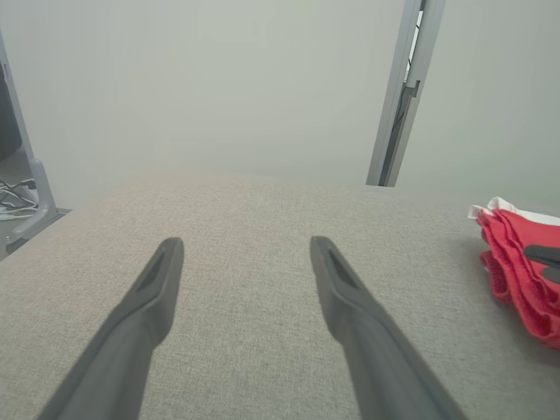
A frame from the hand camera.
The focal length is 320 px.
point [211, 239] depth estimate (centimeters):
33
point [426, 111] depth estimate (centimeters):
71
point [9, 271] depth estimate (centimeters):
28
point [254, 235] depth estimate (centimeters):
35
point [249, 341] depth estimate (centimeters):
23
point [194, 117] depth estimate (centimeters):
76
